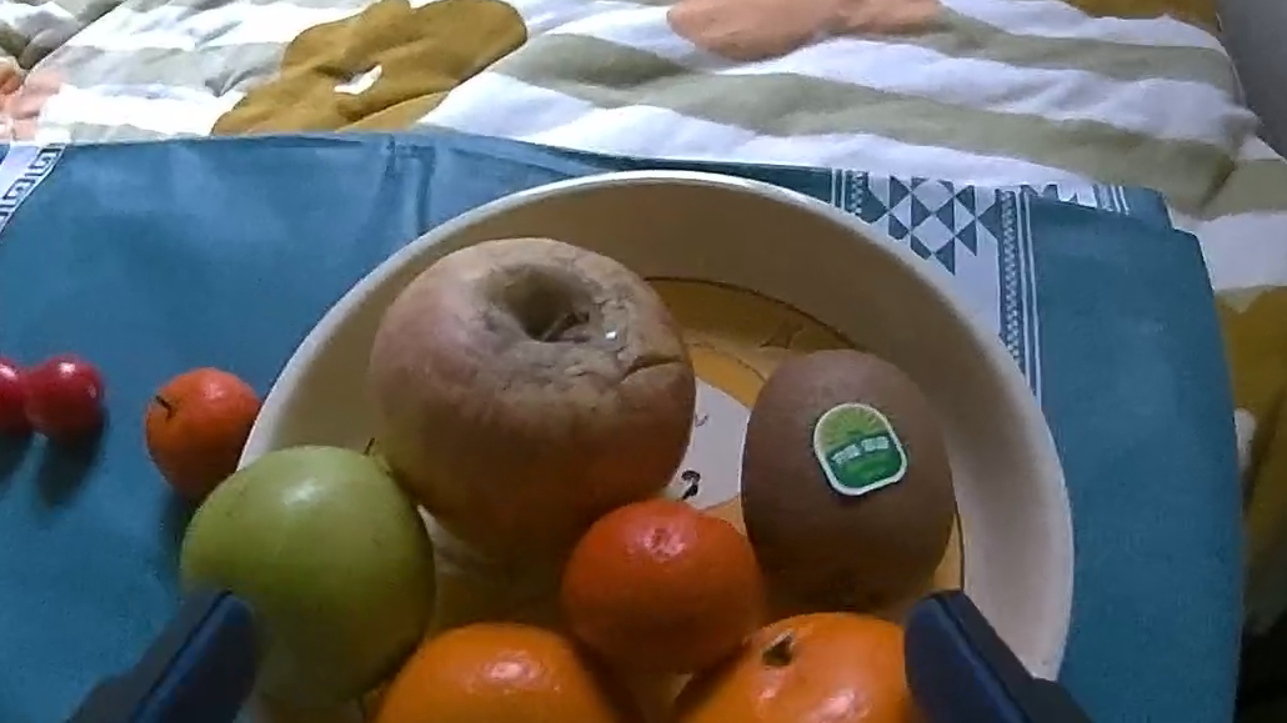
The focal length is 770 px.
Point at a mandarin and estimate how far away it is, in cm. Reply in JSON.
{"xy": [660, 586], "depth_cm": 13.1}
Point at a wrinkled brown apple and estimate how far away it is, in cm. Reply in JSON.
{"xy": [532, 383], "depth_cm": 14.4}
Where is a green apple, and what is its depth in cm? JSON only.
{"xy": [314, 571], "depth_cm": 13.3}
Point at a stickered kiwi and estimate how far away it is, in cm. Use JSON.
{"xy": [851, 483], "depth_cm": 15.0}
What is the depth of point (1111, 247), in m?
0.211
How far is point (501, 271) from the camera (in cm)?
16.3
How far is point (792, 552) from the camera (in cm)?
15.2
